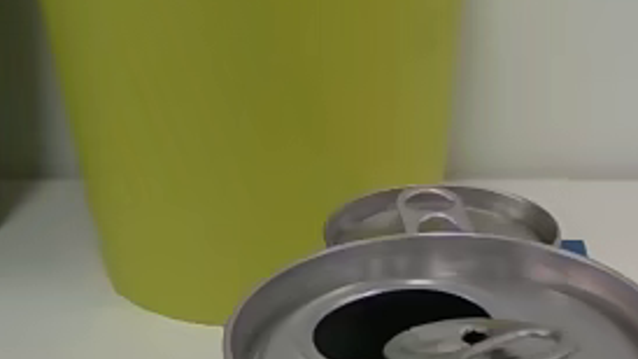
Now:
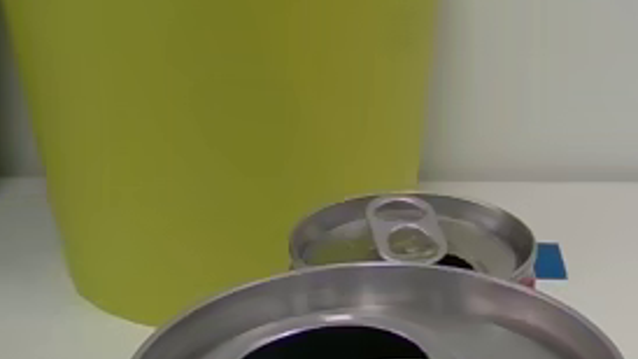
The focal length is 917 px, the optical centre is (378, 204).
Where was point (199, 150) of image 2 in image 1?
[232, 149]
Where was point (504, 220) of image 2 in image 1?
[528, 210]
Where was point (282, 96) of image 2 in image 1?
[312, 96]
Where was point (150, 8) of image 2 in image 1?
[184, 12]
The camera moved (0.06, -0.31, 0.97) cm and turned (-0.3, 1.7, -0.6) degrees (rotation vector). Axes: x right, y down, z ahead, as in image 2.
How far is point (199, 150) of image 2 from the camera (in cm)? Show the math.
Match in image 1: (232, 149)
Lens distortion: small
Corrected for the turn = (232, 149) rotated by (0.3, -1.7, 0.6) degrees = (205, 142)
Disparity in y = 142 − 150 = -8 px, too small to triangulate
Estimated depth ≈ 32.9 cm
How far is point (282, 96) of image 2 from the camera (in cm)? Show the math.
Match in image 1: (312, 96)
Lens distortion: small
Corrected for the turn = (312, 96) rotated by (0.3, -1.7, 0.6) degrees = (286, 90)
Disparity in y = 90 − 96 = -6 px, too small to triangulate
Estimated depth ≈ 32.7 cm
